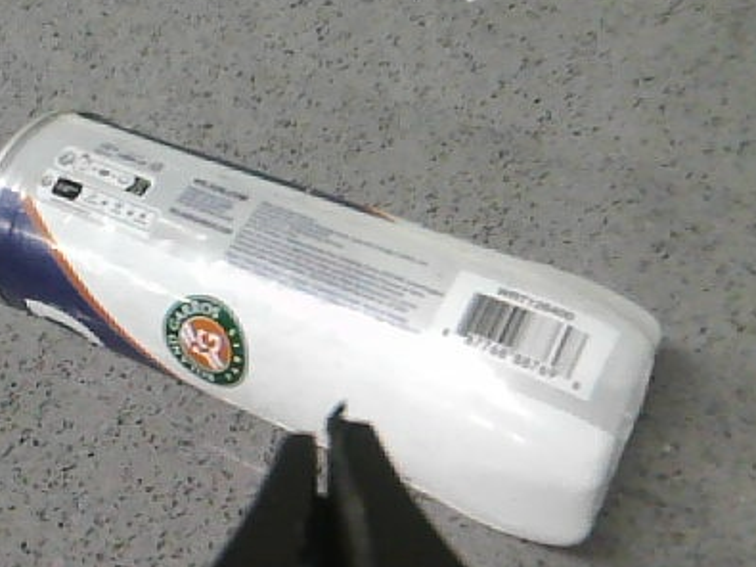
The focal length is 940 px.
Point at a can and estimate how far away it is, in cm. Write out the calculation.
Position in the image: (293, 301)
Opposite edges: (261, 417), (349, 203)
Size in the image = √((349 - 261)² + (417 - 203)²) = 231 px
Physical size ≈ 6.9 cm
Distance from the camera = focal length · physical size / size in the image = 940 · 6.9 / 231 = 28.1 cm
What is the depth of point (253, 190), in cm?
28.7
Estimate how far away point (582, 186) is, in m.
0.35
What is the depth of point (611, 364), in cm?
23.9
